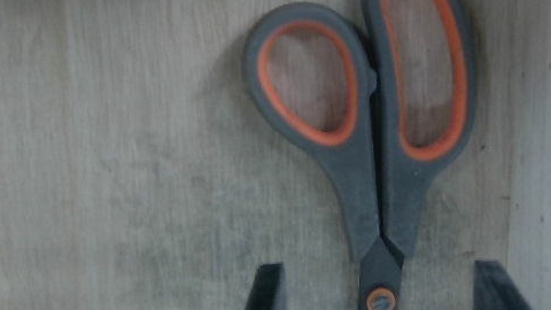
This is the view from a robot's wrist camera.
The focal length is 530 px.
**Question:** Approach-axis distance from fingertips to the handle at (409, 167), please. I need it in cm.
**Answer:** 2.7 cm

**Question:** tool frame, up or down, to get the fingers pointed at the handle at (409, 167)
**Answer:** up

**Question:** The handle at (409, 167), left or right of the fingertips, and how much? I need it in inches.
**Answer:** right: 0.5 in

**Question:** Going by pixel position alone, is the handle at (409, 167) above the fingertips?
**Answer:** yes

